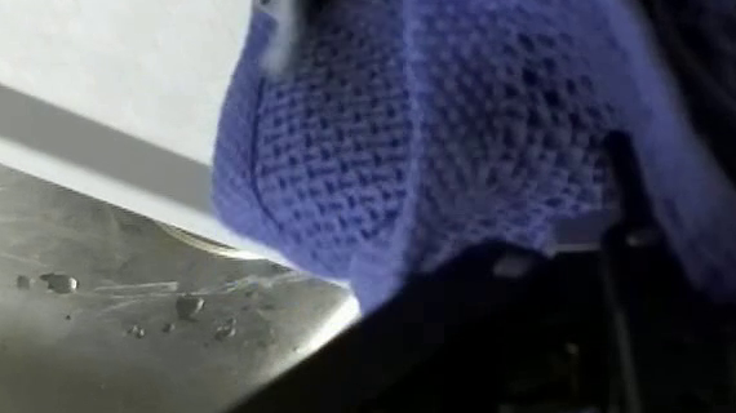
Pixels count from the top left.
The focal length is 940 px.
In terms of distance to the camera, between the surface at 142,208 and the surface at 682,52 the larger belongs to the surface at 142,208.
The camera's distance to the surface at 39,245 comes out to 24 inches.
In this photo, of the surface at 48,347 and the surface at 60,45, the more distant one is the surface at 48,347.
The nearer to the camera, of the surface at 7,110 and the surface at 715,83, is the surface at 715,83.
distance from the surface at 682,52 to the surface at 142,208 is roughly 10 inches
